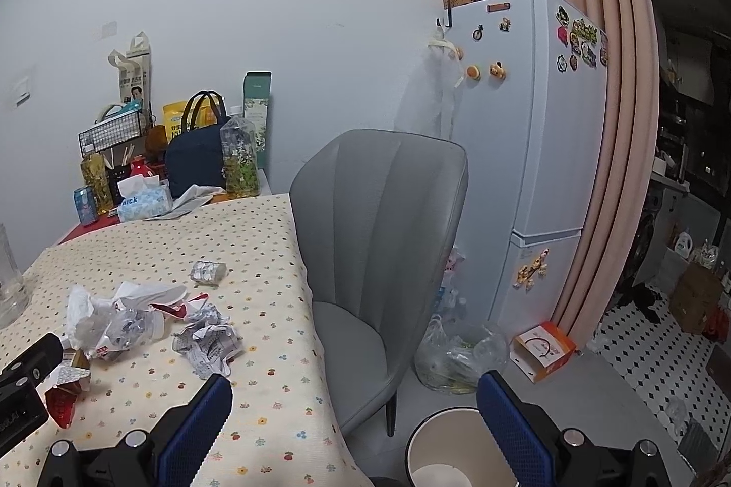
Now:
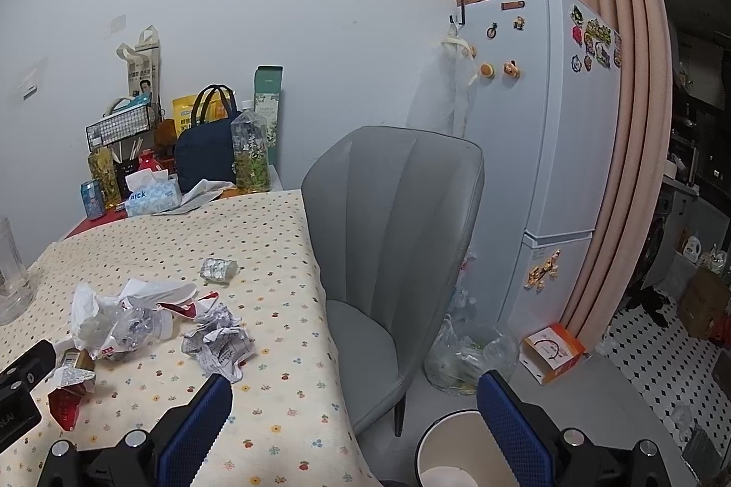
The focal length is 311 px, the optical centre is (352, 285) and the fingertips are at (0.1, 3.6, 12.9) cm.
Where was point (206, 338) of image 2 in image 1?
[195, 335]
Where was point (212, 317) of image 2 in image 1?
[201, 316]
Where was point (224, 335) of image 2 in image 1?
[212, 332]
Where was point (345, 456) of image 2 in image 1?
[328, 447]
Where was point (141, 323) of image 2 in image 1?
[134, 323]
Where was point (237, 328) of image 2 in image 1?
[224, 326]
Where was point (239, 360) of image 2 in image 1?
[227, 357]
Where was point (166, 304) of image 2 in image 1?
[158, 305]
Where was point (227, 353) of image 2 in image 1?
[215, 350]
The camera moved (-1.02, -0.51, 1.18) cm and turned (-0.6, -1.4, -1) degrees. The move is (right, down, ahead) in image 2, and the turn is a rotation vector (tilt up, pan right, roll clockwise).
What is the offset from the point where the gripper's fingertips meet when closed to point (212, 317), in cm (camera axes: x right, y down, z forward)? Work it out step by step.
Match in image 1: (201, 316)
Lens distortion: small
Without the rotation = (201, 316) rotated by (0.6, 1.4, 1) degrees = (210, 310)
Shift in y = 310 - 317 = -7 px, too small to triangulate
Depth by eye ~ 25.5 cm
Right of the camera ~ -12.4 cm
Down from the camera ~ 2.9 cm
From the fingertips = (right, down, depth) - fingertips = (-12.4, 2.9, 25.5) - (0.1, 3.6, 12.9) = (-12.5, -0.7, 12.6) cm
Between the fingers? no
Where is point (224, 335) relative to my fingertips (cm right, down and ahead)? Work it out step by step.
Match in image 1: (212, 332)
Lens distortion: small
Without the rotation = (212, 332) rotated by (0.6, 1.4, 1) degrees = (220, 326)
Shift in y = 326 - 335 = -9 px, too small to triangulate
Depth by eye ~ 25.1 cm
Right of the camera ~ -11.1 cm
Down from the camera ~ 4.3 cm
From the fingertips = (right, down, depth) - fingertips = (-11.1, 4.3, 25.1) - (0.1, 3.6, 12.9) = (-11.2, 0.7, 12.2) cm
Between the fingers? no
